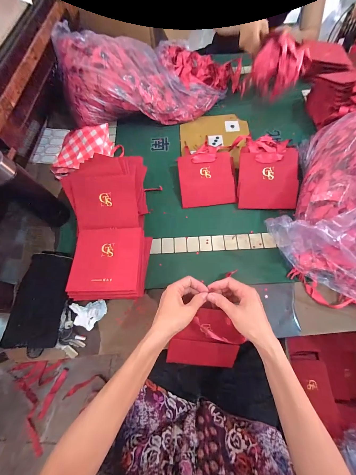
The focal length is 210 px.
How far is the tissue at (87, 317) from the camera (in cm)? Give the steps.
Edge pixels: (68, 307), (107, 307)
True span ≈ 8.3 cm
Span in pixels = 107 - 68 = 39 px
Distance from the camera = focal length · true span / span in pixels = 210 · 8.3 / 39 = 44.7 cm
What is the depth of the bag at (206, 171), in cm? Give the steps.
Edge pixels: (205, 142), (205, 206)
True span ≈ 17.4 cm
Span in pixels = 206 - 142 = 64 px
Distance from the camera = focal length · true span / span in pixels = 210 · 17.4 / 64 = 57.1 cm
